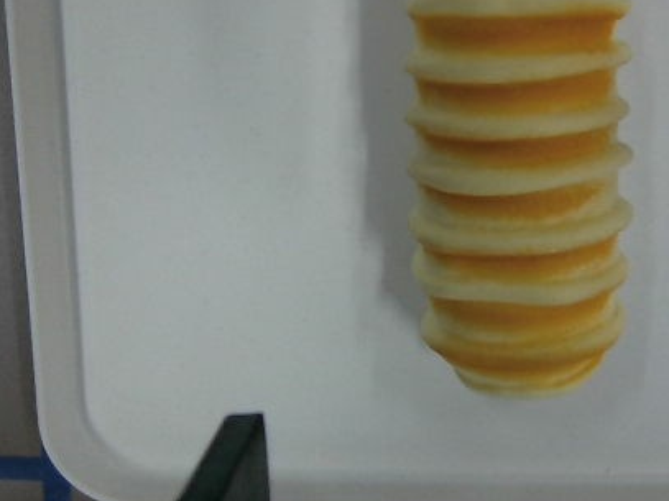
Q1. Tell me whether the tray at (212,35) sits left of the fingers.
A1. Yes

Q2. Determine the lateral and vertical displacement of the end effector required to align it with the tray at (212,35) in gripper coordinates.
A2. Left: 0.082 m; up: 0.085 m

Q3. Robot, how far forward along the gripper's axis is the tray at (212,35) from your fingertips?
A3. 0.086 m

